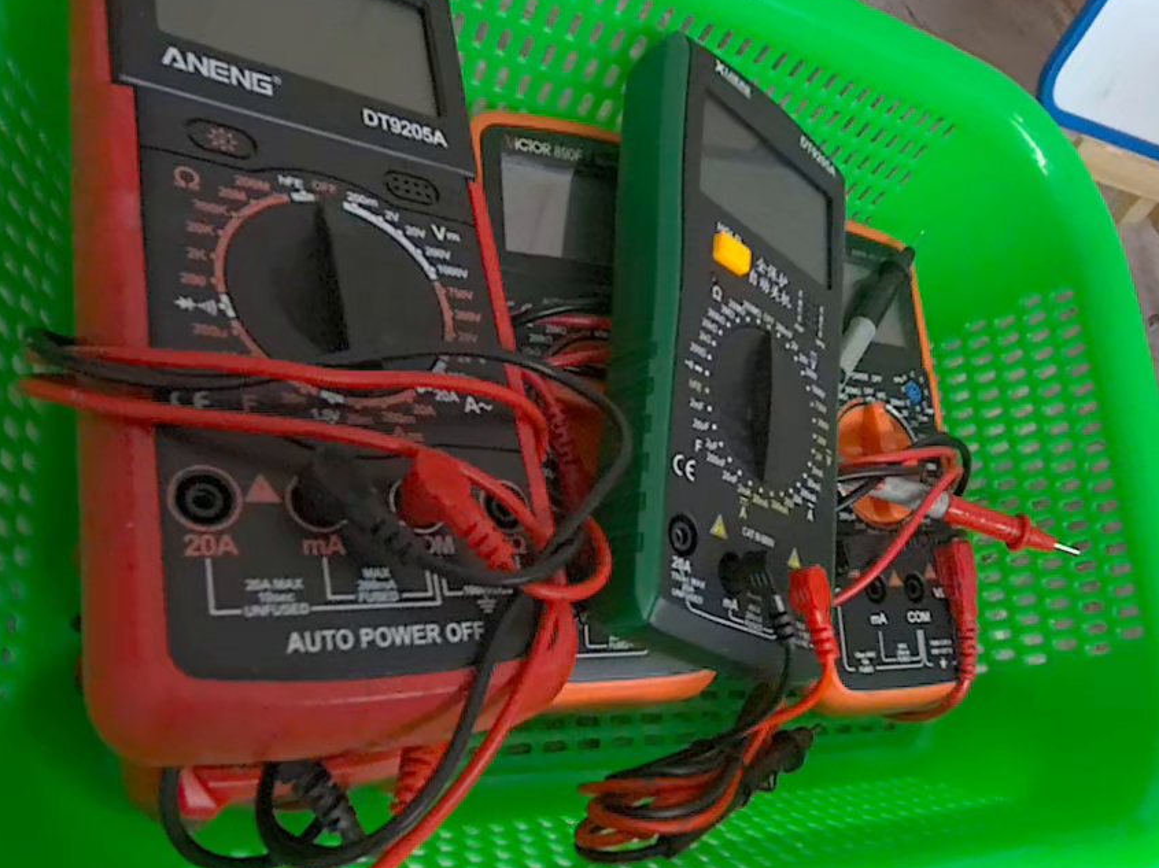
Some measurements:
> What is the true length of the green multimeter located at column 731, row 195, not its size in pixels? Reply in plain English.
Best guess, 17 centimeters.
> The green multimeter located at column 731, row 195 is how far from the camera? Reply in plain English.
Depth: 27 centimeters.
